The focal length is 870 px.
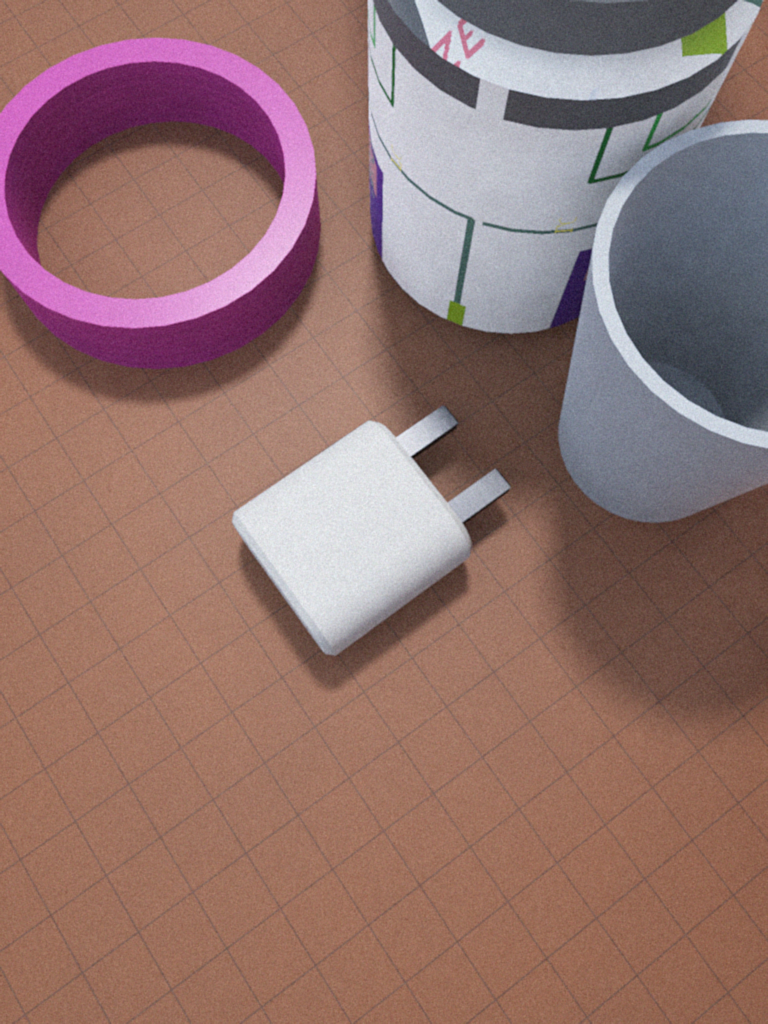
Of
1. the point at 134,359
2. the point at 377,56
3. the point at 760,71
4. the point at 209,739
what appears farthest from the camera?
the point at 760,71

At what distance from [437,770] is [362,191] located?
16.9cm

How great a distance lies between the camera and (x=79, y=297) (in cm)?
22.5

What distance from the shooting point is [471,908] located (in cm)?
20.7

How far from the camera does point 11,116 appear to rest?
0.24m

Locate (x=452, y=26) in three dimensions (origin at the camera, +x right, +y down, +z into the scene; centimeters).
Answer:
(1.2, -8.8, 15.8)

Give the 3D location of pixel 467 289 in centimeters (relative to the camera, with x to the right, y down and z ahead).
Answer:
(2.2, -5.8, 22.6)

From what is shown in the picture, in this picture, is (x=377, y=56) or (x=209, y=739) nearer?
(x=377, y=56)

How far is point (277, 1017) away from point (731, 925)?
10.9cm

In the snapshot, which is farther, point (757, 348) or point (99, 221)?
point (99, 221)

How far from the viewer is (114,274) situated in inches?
10.02

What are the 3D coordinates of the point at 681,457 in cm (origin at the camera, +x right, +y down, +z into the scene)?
(5.9, -1.1, 17.2)

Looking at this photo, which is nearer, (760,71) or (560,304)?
(560,304)

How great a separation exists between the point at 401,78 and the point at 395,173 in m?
0.03

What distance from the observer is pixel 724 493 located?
19.2 centimetres

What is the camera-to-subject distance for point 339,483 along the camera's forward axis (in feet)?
0.70

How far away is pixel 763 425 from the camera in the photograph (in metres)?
0.22

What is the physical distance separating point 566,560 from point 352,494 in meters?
0.06

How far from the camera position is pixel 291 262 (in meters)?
0.23

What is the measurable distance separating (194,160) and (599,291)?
158mm

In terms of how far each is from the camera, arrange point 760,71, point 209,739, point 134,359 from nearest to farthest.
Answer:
point 209,739 < point 134,359 < point 760,71

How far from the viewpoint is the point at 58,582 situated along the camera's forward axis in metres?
0.23

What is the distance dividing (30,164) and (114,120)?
31 mm
